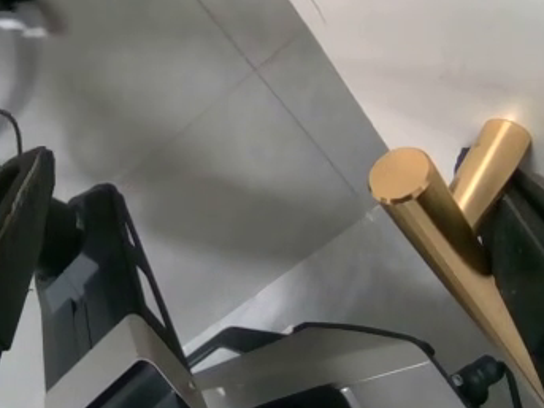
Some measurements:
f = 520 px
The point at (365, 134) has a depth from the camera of 81.5 cm.
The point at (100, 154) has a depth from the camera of 69.5 cm.
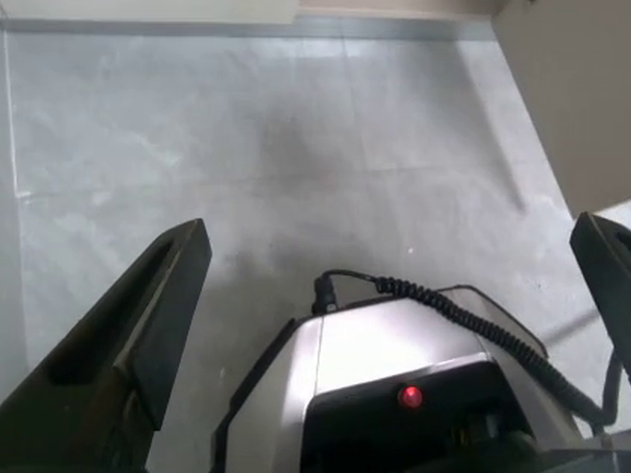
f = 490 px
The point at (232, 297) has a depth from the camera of 80.3 cm.
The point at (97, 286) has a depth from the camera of 76.8 cm.
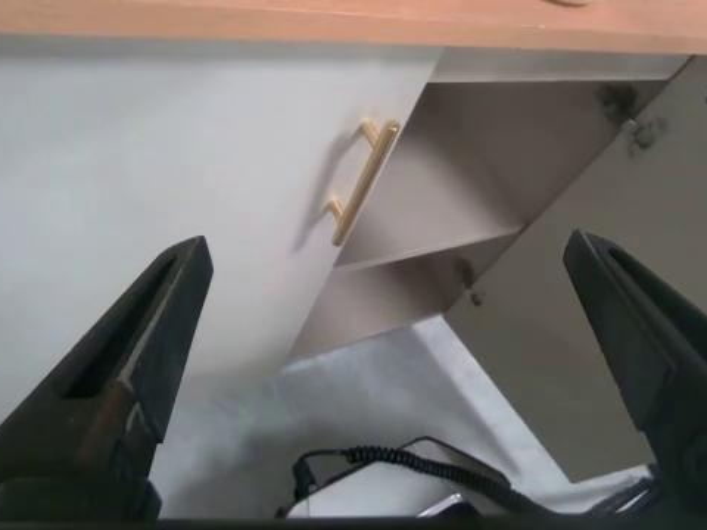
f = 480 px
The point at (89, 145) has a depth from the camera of 26.8 cm.
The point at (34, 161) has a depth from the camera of 26.0 cm.
